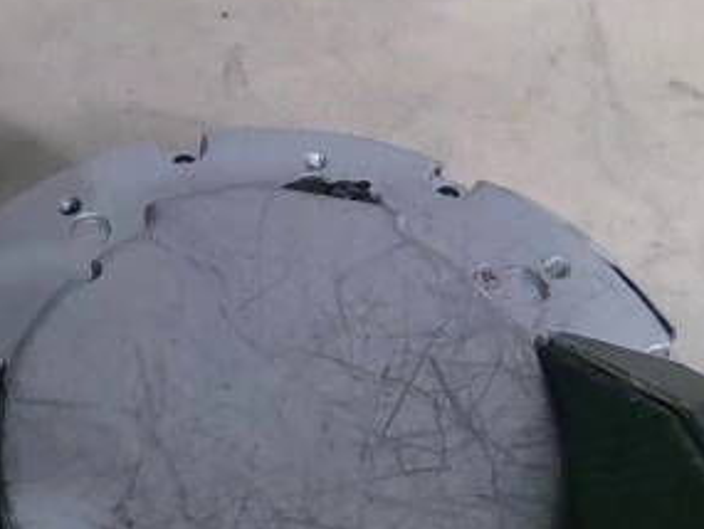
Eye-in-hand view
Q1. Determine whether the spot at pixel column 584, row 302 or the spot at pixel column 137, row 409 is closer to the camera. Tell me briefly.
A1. Closer: the spot at pixel column 137, row 409

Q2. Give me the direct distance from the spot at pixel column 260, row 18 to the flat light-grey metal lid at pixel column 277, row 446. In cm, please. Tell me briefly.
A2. Approximately 9.9 centimeters.

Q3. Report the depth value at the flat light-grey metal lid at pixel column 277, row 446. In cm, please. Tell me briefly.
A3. That's 9.3 centimeters.

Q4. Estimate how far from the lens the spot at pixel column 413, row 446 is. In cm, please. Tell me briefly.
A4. The camera is 9.5 centimeters from the spot at pixel column 413, row 446.

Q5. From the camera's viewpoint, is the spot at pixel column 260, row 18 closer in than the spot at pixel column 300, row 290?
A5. Nope.

